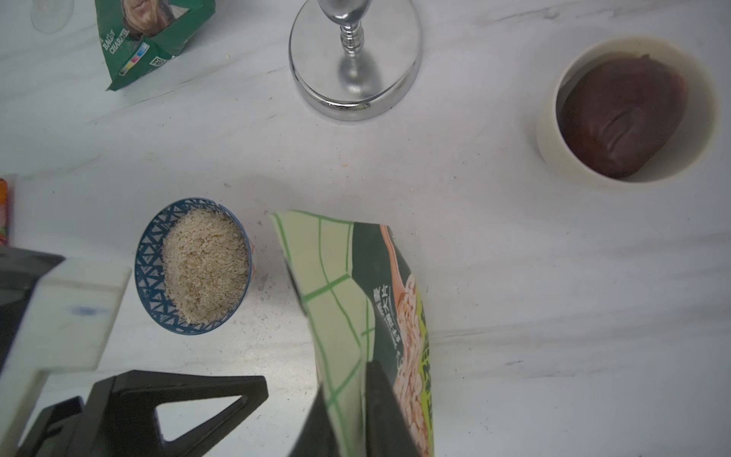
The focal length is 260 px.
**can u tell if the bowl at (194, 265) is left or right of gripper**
Left

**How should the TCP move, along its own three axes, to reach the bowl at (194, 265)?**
148 mm left / 43 mm down / 130 mm forward

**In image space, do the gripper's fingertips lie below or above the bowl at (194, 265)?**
Below

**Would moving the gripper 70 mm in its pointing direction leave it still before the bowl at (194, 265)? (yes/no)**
Yes

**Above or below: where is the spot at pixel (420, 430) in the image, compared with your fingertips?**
Below

